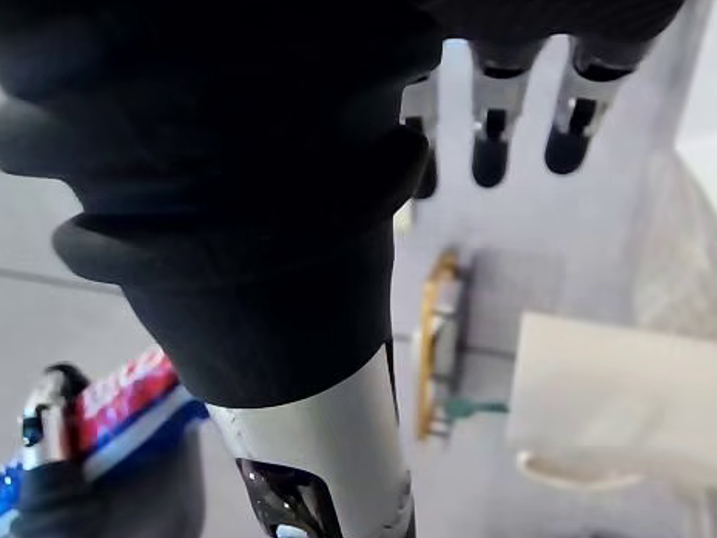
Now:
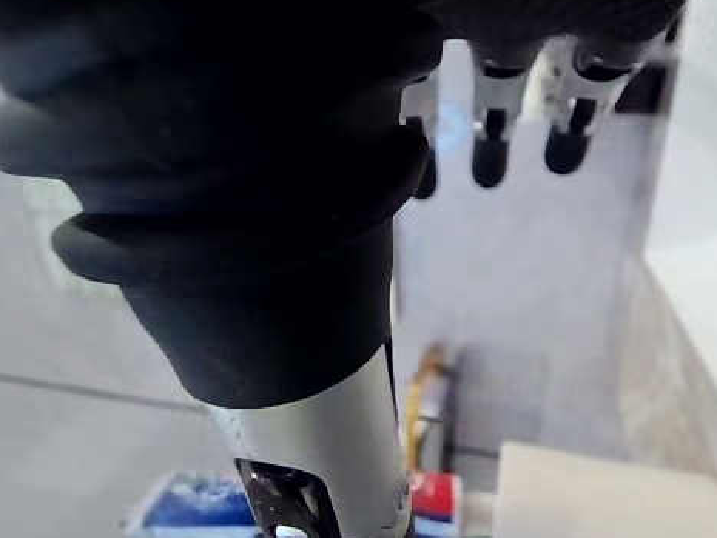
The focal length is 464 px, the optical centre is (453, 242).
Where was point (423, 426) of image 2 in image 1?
[438, 322]
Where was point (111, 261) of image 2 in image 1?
on the gripper
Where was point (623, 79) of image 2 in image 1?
on the gripper
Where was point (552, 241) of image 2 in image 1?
hidden
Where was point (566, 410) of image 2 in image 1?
[577, 311]
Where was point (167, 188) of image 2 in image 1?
on the gripper
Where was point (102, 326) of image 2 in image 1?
hidden
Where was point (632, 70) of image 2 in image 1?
on the gripper
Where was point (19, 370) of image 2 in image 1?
[44, 270]
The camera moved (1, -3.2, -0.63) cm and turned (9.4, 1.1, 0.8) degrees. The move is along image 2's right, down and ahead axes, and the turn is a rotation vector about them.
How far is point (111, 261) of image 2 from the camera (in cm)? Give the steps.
In image 1: it moves with the camera, so can't triangulate
Estimated depth ~ 5.4 cm
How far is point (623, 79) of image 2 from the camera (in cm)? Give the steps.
In image 1: it moves with the camera, so can't triangulate
Estimated depth ~ 12.0 cm
